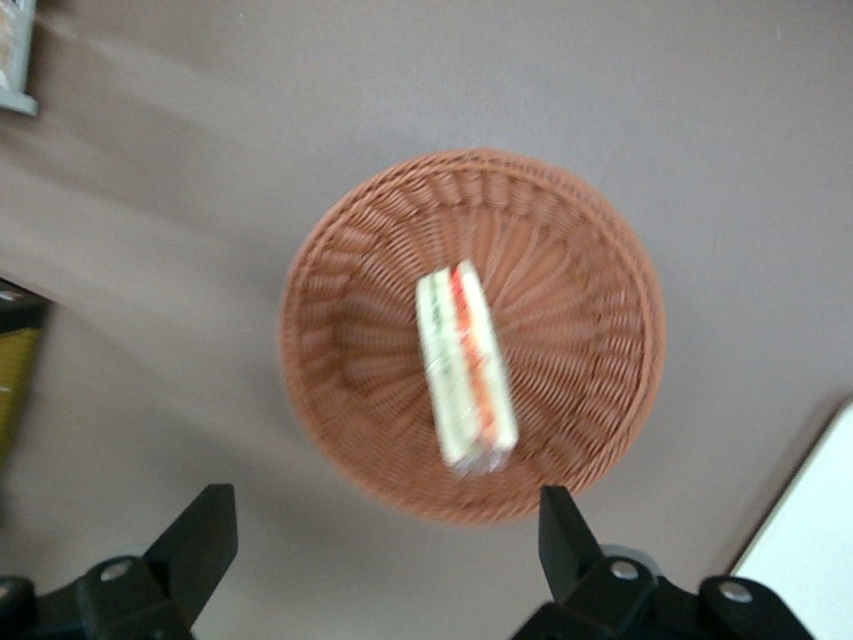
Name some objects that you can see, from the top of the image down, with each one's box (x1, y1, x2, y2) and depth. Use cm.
1. brown wicker basket: [281, 149, 665, 523]; 42.2 cm
2. wrapped sandwich: [416, 261, 518, 475]; 33.5 cm
3. yellow and black box: [0, 279, 49, 468]; 43.3 cm

